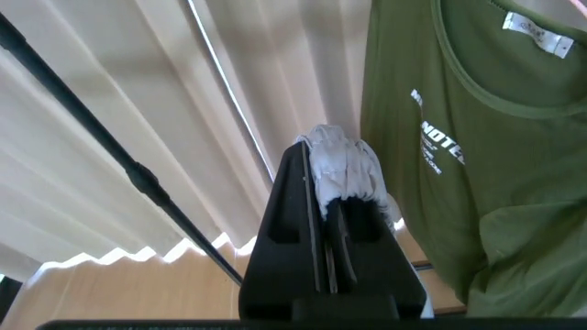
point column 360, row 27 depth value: 49.8 cm
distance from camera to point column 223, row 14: 45.4 cm
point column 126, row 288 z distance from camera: 120.3 cm
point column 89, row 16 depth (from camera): 45.3 cm
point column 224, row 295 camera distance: 109.8 cm
